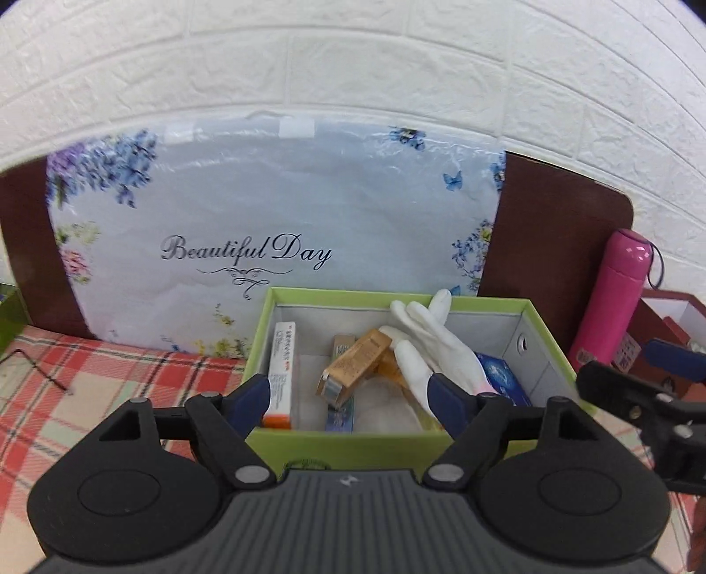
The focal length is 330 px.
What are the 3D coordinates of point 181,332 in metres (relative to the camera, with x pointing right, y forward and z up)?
(-0.197, 0.351, -0.039)

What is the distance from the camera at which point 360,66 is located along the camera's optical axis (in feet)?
0.758

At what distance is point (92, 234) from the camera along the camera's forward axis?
0.272 meters

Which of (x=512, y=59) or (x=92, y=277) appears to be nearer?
(x=512, y=59)

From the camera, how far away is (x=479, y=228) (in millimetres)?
292

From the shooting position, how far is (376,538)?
44 millimetres

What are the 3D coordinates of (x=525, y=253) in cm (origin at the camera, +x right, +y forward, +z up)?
(18.7, 30.7, 4.7)

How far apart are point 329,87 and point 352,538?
0.298 meters

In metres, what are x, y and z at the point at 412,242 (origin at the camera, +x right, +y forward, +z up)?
(0.060, 0.297, 0.052)

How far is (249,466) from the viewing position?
0.207 feet

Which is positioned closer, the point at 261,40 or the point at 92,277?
the point at 261,40

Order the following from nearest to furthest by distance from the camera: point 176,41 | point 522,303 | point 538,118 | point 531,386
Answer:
point 176,41
point 538,118
point 531,386
point 522,303

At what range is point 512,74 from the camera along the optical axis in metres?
0.228

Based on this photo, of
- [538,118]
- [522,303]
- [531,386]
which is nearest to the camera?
[538,118]

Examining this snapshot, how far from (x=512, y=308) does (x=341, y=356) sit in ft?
0.647

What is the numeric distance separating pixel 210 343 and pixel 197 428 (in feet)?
1.007

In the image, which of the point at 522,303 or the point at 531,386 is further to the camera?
the point at 522,303

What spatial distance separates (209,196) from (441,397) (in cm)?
25.4

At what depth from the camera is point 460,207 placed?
0.280m

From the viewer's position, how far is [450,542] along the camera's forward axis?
0.136 feet

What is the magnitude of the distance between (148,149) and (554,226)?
407mm

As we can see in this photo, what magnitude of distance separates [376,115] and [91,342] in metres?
0.444

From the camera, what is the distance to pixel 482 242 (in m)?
0.300
